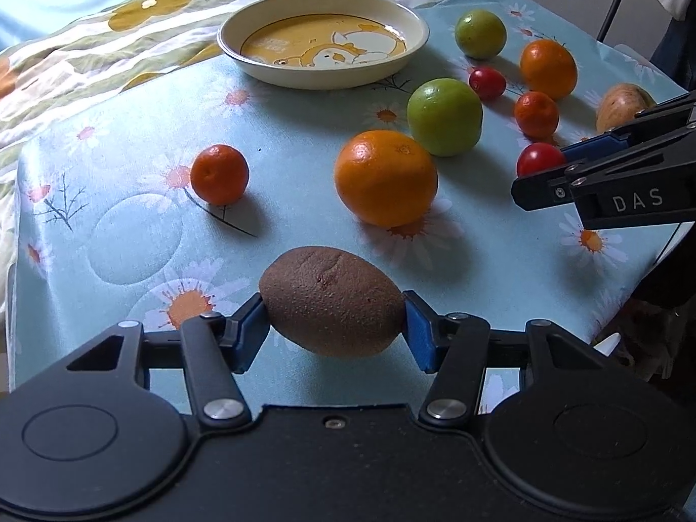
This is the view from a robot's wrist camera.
If pixels are streamed from the bottom row upward, does the brown kiwi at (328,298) arrive after the orange at (384,175)?
=> no
Assuming the brown kiwi and the orange at (384,175) were identical in real size, which would cover fewer pixels, the orange at (384,175) or the brown kiwi?
=> the orange
If I poke the daisy-print blue cloth at (117,239) on its left side, will it slide toward the centre of the photo?
=> yes
Suppose a sound pulse were emitted from the camera. Which would it hit later, the brown kiwi or the orange at (384,175)?
=> the orange
Which way should the camera pan to push the daisy-print blue cloth at (117,239) further from the centre of the view, right or left?
=> right
